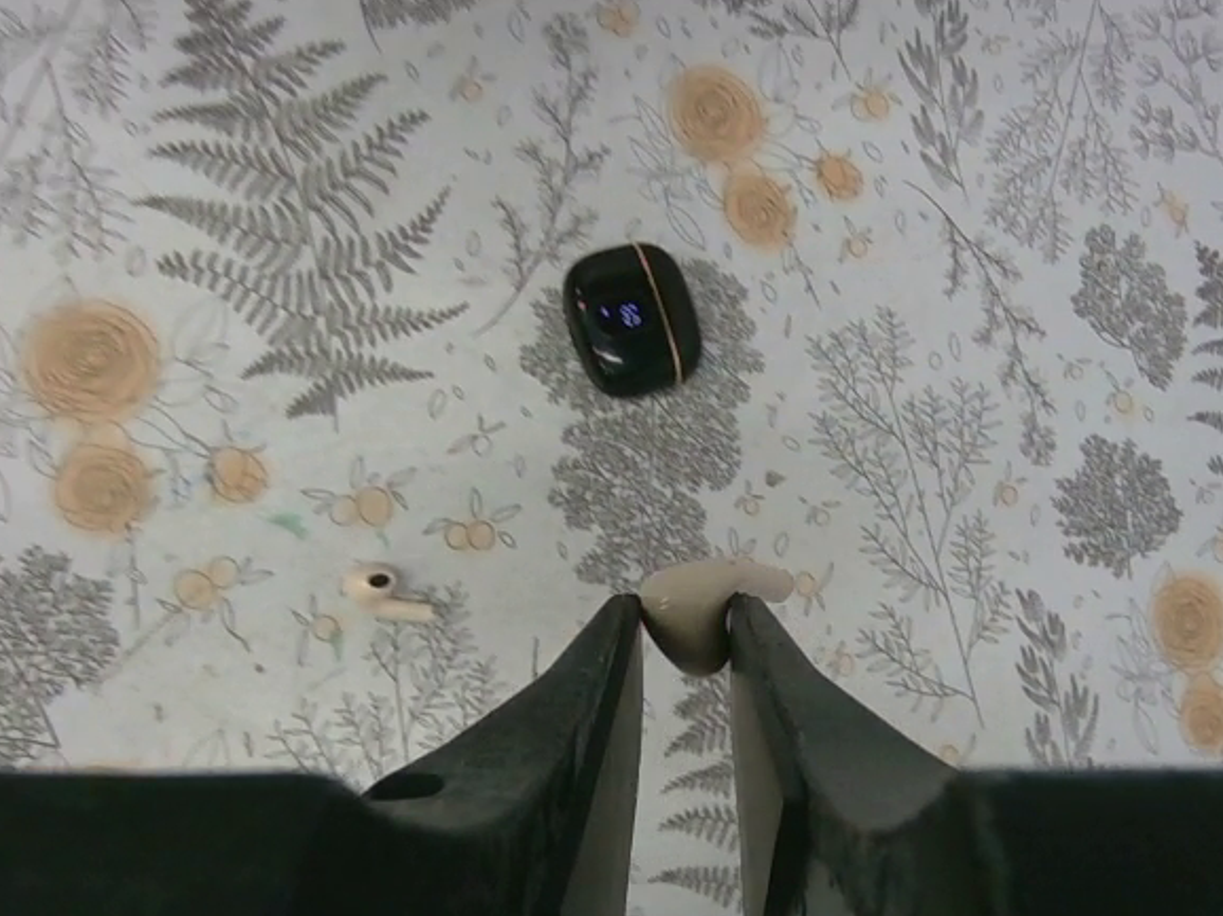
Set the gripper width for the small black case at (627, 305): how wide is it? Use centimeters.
4.4 centimetres.

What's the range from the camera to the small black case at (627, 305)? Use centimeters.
31.7 centimetres.

